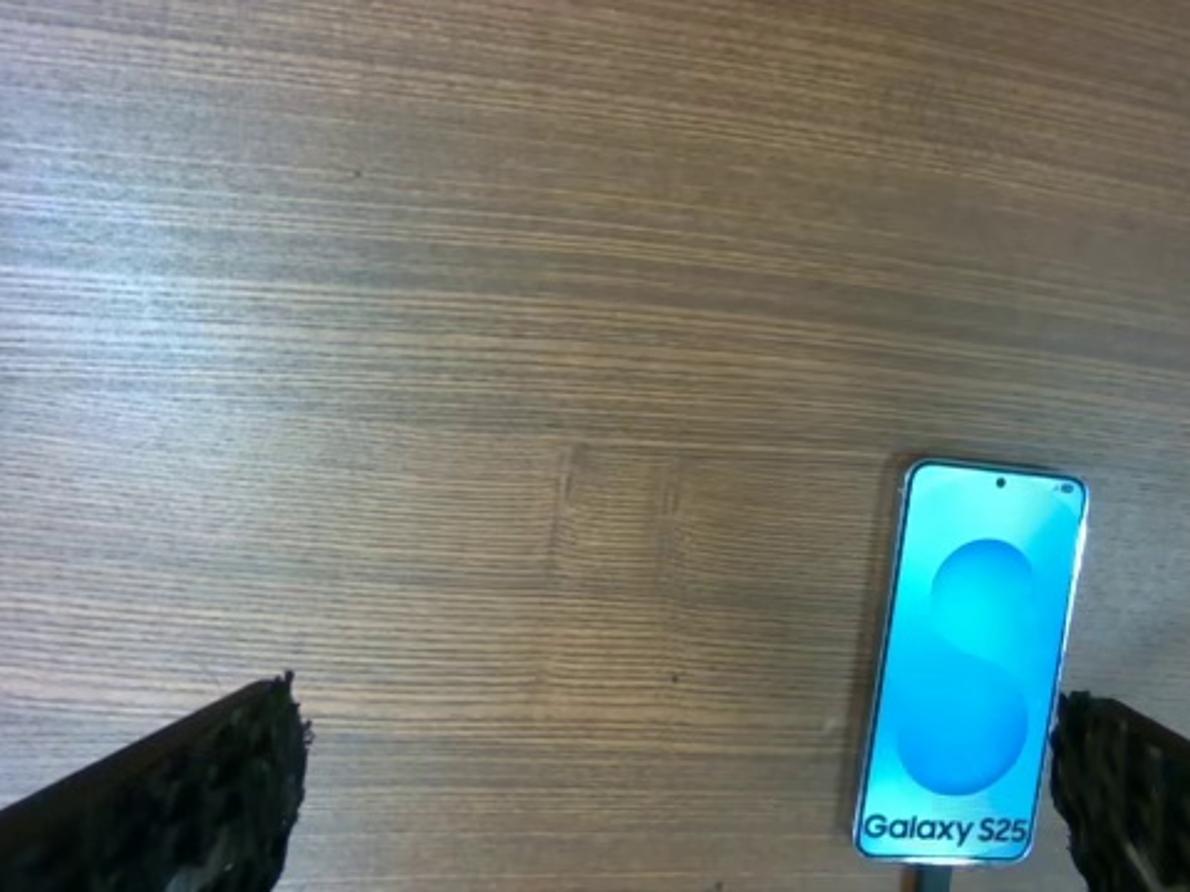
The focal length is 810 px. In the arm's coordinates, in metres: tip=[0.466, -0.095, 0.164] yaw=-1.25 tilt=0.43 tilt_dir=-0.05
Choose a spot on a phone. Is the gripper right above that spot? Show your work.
Phone: at (987, 546)
Where the gripper would land: (604, 519)
Gap right in the picture ~ 0.135 m
Gap up in the picture ~ -0.010 m
Picture right, in the arm's axes = (cos(yaw), sin(yaw)) = (cos(-1.25), sin(-1.25)) = (0.315, -0.949)
Picture up, in the arm's axes = (-sin(yaw), cos(yaw)) = (0.949, 0.315)
Move = gap right * picture right + gap up * picture up = 0.135 * (0.315, -0.949) + (-0.010) * (0.949, 0.315) = (0.033, -0.131) m
New position = tip + move = (0.466, -0.095) + (0.033, -0.131) = (0.499, -0.226) m
Distance to move = sqrt(0.033**2 + (-0.131)**2) = 0.135 m
Lined up (within 0.02 m)? 0.135 >= 0.02, so no
